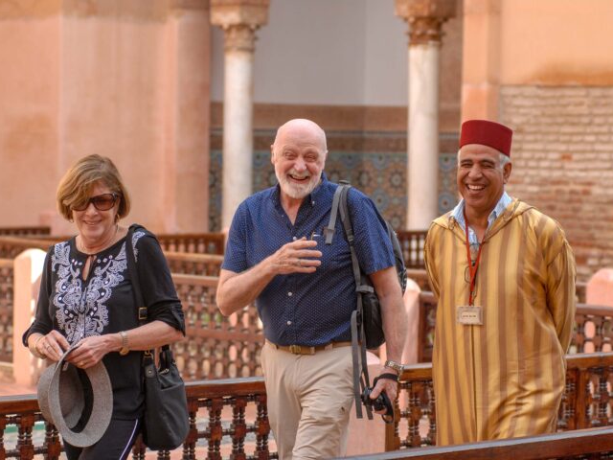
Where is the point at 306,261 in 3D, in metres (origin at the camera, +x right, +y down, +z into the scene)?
(0.00, 0.09, 6.73)

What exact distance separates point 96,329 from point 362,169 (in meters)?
23.9

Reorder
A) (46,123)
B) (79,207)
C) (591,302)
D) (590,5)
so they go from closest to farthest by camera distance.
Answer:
(79,207) < (591,302) < (590,5) < (46,123)

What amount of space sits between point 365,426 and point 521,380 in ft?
12.7

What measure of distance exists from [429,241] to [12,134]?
67.9 ft

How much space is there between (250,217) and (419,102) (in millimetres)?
18318

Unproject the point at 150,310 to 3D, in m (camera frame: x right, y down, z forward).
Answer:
(-0.45, 0.23, 6.72)

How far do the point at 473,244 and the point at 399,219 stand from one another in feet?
75.9

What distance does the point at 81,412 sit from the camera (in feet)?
21.7

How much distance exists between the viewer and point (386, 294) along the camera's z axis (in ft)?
23.0

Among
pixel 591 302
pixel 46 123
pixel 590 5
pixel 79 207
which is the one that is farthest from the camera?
pixel 46 123

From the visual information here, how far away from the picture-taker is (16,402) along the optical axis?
7.70m

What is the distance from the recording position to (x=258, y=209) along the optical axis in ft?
23.7

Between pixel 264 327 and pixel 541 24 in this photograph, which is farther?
pixel 541 24

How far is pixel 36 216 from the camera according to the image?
89.0 feet

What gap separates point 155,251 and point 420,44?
1902 cm

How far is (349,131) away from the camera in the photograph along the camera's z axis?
3053cm

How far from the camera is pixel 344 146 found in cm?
3050

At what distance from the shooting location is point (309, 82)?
98.0 feet

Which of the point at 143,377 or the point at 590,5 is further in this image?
the point at 590,5

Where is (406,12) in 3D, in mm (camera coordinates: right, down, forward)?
(1093, -2369, 25539)

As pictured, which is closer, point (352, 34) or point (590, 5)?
point (590, 5)

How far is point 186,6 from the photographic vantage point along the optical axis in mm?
27877
